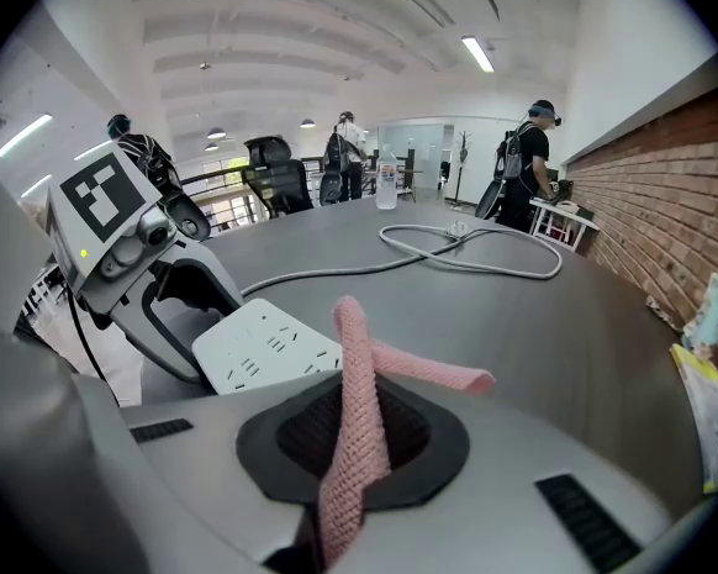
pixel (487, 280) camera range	24.7 centimetres.
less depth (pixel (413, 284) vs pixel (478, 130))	Pixel (413, 284).
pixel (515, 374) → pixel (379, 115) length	616.0 centimetres.
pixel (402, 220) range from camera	47.7 centimetres.
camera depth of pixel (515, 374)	13.1 centimetres.
